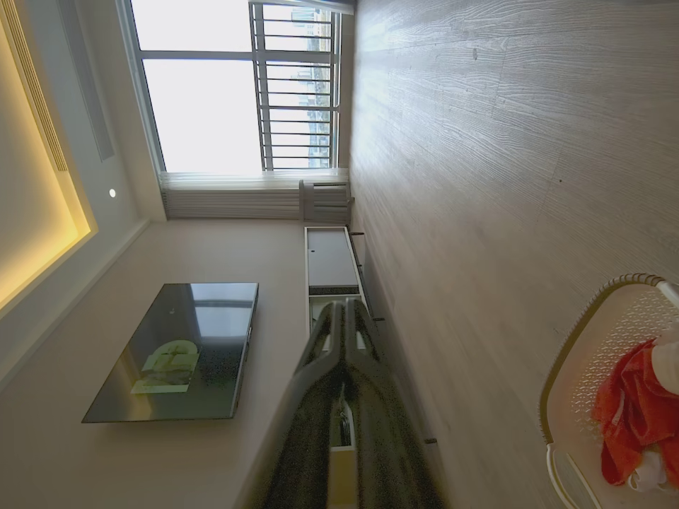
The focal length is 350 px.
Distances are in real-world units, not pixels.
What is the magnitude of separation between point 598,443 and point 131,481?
1923 mm

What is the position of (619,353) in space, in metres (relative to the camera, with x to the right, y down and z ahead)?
(0.353, 0.125, 0.431)

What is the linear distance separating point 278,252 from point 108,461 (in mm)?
2000

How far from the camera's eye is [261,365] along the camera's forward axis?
2160mm

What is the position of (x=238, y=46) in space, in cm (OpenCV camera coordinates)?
(-107.7, -223.0, 371.4)

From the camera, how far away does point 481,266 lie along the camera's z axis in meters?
1.007

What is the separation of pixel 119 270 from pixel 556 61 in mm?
3525

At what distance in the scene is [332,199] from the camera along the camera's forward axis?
3.730 m

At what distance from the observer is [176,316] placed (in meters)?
2.440

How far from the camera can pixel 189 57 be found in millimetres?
3763

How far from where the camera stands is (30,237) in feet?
8.830

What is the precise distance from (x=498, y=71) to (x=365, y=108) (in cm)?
203.0

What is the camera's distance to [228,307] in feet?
8.239

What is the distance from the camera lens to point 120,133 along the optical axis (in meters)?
3.760

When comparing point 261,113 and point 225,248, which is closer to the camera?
point 225,248

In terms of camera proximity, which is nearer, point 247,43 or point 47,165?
point 47,165

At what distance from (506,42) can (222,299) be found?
232.9cm

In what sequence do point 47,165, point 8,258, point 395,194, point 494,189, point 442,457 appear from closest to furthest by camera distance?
1. point 494,189
2. point 442,457
3. point 395,194
4. point 8,258
5. point 47,165

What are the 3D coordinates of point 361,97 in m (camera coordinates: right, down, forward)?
(0.190, -1.325, 2.953)

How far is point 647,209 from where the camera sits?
0.491 m

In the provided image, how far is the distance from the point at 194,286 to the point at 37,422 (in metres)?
1.214

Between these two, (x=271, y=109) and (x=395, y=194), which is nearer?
(x=395, y=194)

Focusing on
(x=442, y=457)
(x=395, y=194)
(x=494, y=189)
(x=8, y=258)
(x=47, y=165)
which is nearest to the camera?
(x=494, y=189)
